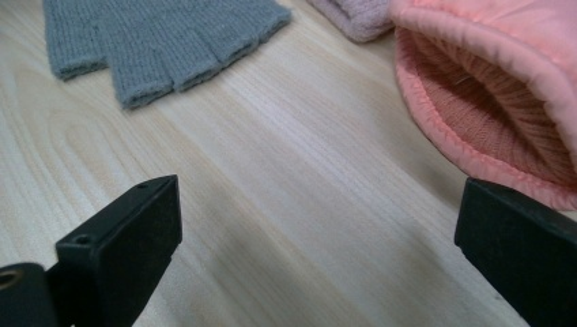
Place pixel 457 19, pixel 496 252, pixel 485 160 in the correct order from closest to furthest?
pixel 496 252
pixel 457 19
pixel 485 160

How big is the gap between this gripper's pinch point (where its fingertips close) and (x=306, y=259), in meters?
0.029

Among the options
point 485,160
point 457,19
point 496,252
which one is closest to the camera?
point 496,252

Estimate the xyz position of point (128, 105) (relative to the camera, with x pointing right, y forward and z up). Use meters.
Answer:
(-0.075, 0.139, 0.027)

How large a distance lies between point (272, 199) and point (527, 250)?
0.080 metres

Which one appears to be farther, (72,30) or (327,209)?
(72,30)

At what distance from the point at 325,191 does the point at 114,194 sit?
8.7 cm

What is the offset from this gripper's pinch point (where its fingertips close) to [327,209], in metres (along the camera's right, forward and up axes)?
(0.007, 0.004, -0.011)

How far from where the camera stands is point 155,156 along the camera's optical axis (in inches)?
5.07

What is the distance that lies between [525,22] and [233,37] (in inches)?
4.69

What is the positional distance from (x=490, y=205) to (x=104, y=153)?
144 mm

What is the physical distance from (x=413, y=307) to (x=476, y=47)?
0.284 feet

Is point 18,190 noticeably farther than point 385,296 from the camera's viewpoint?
Yes

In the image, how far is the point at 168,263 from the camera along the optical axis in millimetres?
79

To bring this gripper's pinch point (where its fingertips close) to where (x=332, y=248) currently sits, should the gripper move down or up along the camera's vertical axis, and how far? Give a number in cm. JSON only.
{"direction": "down", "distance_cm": 2.5}

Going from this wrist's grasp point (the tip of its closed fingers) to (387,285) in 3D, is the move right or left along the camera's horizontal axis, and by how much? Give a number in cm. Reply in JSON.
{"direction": "right", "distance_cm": 2.6}

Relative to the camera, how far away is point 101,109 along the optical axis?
0.140 meters

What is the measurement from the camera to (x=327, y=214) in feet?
0.379

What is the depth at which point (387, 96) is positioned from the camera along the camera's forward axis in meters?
0.137

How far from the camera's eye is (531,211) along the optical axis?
63 millimetres

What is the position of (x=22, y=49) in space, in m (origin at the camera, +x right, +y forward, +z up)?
(-0.142, 0.158, 0.061)

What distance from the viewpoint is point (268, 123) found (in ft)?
0.438

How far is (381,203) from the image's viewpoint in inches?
4.58

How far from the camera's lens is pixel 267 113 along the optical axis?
13.6cm

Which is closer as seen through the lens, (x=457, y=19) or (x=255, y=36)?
(x=457, y=19)

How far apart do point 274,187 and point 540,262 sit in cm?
8.4

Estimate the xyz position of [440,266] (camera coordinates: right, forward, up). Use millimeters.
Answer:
(55, 106, -37)
